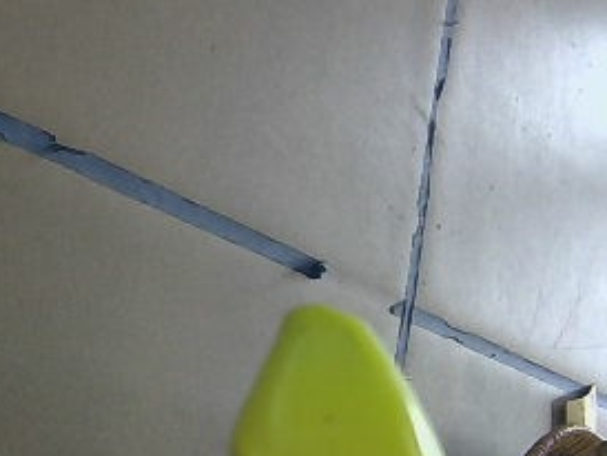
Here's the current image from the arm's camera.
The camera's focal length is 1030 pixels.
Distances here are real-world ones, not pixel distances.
How far is pixel (140, 240) from pixel (366, 133)? Roughly is fine. Write numbers in words. -> Seven inches.
Give the depth of pixel (366, 133) relative to the camera. Roughly is fine. Write numbers in words. -> Twenty-two inches.
In three-dimensional space, how far apart are pixel (599, 350) and pixel (523, 350)? Roughly is fine. Write numbers in words. -> Five inches.
Need depth of pixel (198, 344) from the camera. Roughly is fine. Write numbers in words. -> Eighteen inches.
Which is the far one, pixel (140, 240) or pixel (599, 350)? -> Pixel (599, 350).
Let me check the distance from pixel (526, 401) to pixel (450, 306). Roughly is fine. Write numbers in words. -> Five inches.
